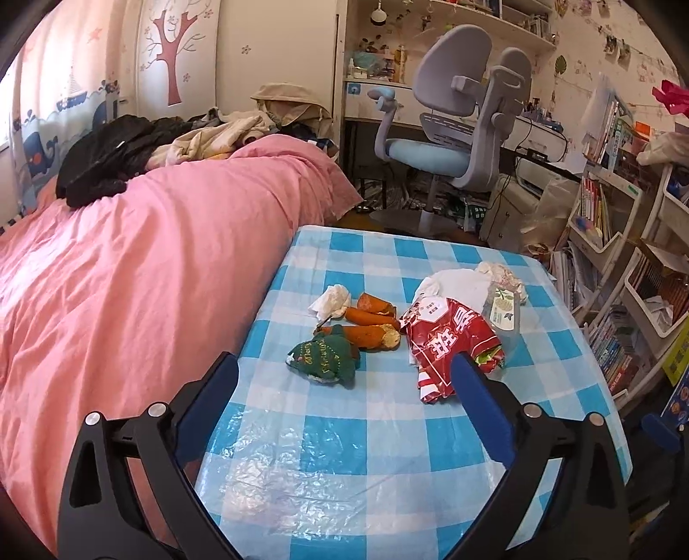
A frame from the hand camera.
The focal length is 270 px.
**Question:** The crumpled tissue at x=331, y=299 — how wide is it in reality?
**Answer:** 3.6 cm wide.

**Question:** Quick one: depth of the green fabric ornament at x=325, y=357?
**Answer:** The camera is 24.3 cm from the green fabric ornament at x=325, y=357.

**Question:** How far apart, point to point, are the table at x=366, y=474 and the red snack wrapper at x=448, y=340?
**Answer:** I get 15.5 cm.

